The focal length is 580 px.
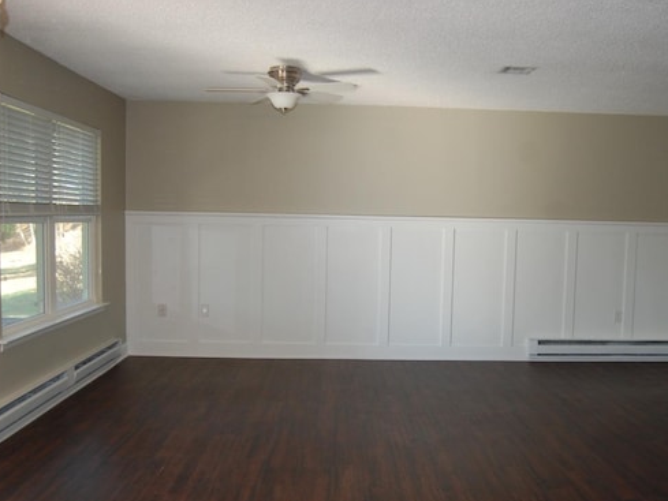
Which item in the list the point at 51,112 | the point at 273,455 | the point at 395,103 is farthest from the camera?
the point at 395,103

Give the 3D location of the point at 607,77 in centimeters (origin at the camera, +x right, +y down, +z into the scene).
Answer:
(191, -121, 400)

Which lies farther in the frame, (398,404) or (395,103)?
(395,103)

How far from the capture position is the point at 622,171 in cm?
548

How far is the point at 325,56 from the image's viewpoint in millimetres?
3754

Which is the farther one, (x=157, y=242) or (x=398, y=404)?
(x=157, y=242)

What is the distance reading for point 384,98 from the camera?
510cm

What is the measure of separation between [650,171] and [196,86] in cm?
424

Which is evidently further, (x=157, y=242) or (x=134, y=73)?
(x=157, y=242)

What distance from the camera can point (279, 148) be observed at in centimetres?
547

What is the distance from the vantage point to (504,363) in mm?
5413

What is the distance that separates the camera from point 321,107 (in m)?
5.44

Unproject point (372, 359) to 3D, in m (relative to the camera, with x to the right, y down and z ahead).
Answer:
(0.36, 1.03, 5.48)

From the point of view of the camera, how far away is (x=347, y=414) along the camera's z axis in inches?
158

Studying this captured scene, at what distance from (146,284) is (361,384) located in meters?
2.26

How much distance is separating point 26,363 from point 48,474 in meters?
1.00

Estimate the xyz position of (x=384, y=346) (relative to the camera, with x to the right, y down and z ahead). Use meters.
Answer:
(0.48, 0.91, 5.51)

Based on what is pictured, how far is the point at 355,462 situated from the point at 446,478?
512mm

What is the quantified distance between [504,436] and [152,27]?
3.18 m

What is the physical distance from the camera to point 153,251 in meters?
5.54

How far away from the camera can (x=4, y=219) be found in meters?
3.58

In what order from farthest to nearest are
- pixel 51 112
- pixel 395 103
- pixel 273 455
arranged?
pixel 395 103 → pixel 51 112 → pixel 273 455

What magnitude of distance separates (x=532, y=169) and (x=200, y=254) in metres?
3.22
